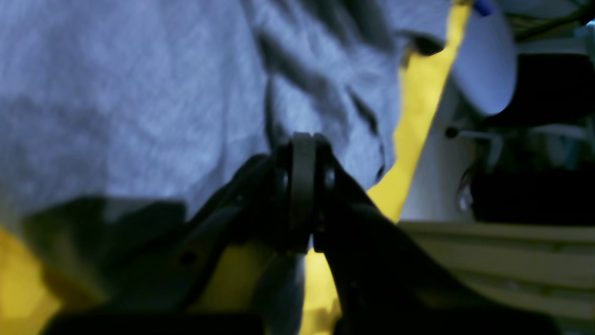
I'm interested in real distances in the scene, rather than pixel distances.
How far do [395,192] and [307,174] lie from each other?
131mm

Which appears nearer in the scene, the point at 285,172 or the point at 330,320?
the point at 285,172

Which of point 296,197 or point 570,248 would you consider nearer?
point 296,197

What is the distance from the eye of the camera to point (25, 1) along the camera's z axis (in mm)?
95

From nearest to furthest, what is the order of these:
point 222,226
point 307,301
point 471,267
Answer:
point 222,226 < point 307,301 < point 471,267

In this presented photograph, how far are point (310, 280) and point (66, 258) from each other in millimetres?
109

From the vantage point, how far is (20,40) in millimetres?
95

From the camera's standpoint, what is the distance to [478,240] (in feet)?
0.729

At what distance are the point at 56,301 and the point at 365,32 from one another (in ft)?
0.665

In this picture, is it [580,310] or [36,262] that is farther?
[580,310]

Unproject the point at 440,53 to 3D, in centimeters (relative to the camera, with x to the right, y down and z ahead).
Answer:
(13.5, -10.8, 26.5)

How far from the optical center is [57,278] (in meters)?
0.097

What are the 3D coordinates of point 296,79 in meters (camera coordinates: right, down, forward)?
(0.000, -0.049, 0.158)

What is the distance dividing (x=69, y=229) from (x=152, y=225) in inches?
1.06

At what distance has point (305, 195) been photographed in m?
0.097

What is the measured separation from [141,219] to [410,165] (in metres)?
0.190

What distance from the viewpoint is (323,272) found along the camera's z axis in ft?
0.520

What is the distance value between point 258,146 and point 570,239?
215 mm

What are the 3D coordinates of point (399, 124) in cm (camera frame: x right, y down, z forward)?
(8.1, -3.4, 22.3)

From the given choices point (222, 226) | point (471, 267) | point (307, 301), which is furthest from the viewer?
point (471, 267)

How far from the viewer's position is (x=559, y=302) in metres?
0.172

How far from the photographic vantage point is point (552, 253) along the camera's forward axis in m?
0.186

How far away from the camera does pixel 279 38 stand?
0.493ft
